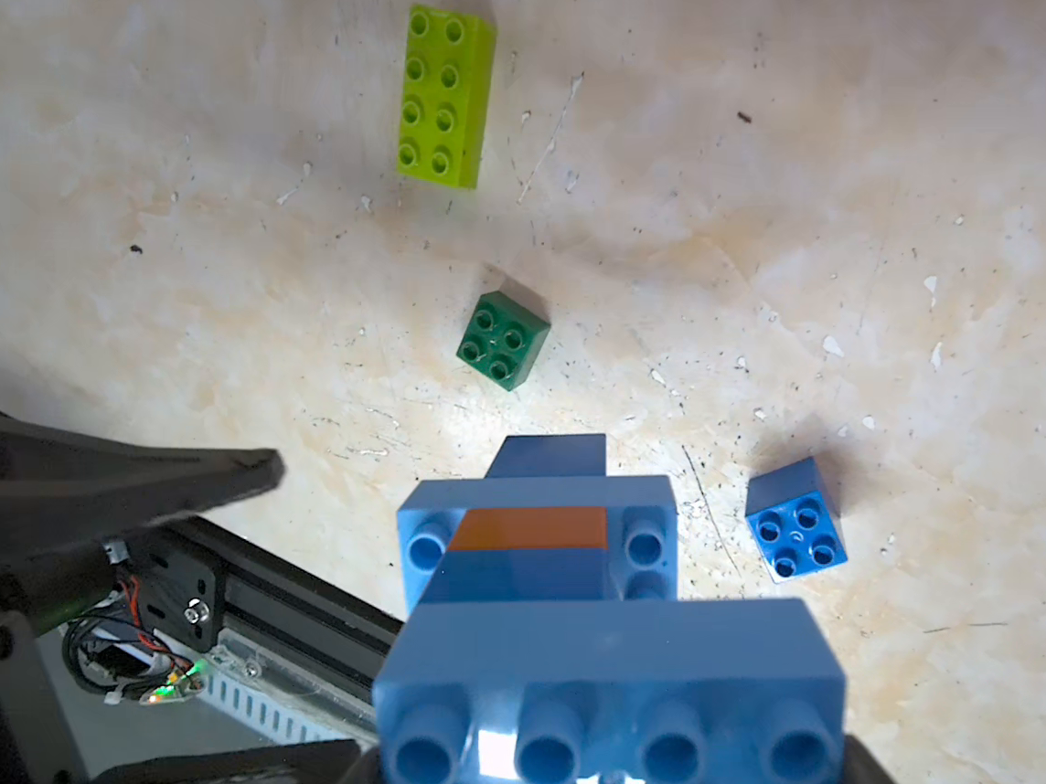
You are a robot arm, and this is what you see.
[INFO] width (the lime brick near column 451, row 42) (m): 0.04
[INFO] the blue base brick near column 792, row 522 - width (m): 0.03
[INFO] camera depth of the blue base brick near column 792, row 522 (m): 0.25
